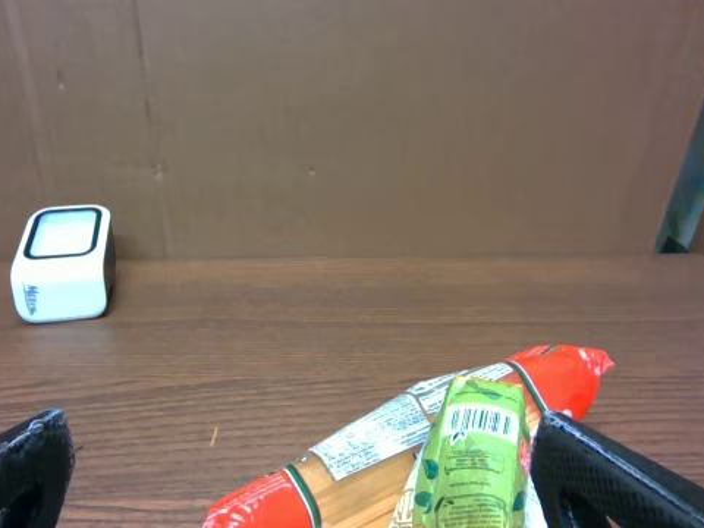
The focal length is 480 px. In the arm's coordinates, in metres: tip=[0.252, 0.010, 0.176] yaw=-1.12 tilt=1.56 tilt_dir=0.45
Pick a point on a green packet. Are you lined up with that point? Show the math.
Green packet: at (474, 453)
Going straight down, the gripper lands: below the image
Error right in the image ≈ 0.080 m
Error up in the image ≈ 0.090 m
Image right, in the arm's axes = (cos(yaw), sin(yaw)) = (cos(-1.12), sin(-1.12)) = (0.436, -0.900)
Image up, in the arm's axes = (-sin(yaw), cos(yaw)) = (0.900, 0.436)
Move = error right × image right + error up × image up = 0.080 × (0.436, -0.900) + 0.090 × (0.900, 0.436) = (0.116, -0.033) m
Goal = tip + move = (0.252, 0.010) + (0.116, -0.033) = (0.368, -0.023) m
Length of the move = √(0.116² + (-0.033)²) = 0.121 m
Lined up (within 0.02 m)? 0.121 ≥ 0.02, so no
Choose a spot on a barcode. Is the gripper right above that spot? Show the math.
Barcode: at (474, 418)
Going straight down, the gripper lands: below the image
Error right in the image ≈ 0.086 m
Error up in the image ≈ 0.112 m
Image right, in the arm's axes = (cos(yaw), sin(yaw)) = (cos(-1.12), sin(-1.12)) = (0.436, -0.900)
Image up, in the arm's axes = (-sin(yaw), cos(yaw)) = (0.900, 0.436)
Move = error right × image right + error up × image up = 0.086 × (0.436, -0.900) + 0.112 × (0.900, 0.436) = (0.138, -0.029) m
Goal = tip + move = (0.252, 0.010) + (0.138, -0.029) = (0.390, -0.019) m
Length of the move = √(0.138² + (-0.029)²) = 0.141 m
Lined up (within 0.02 m)? 0.141 ≥ 0.02, so no
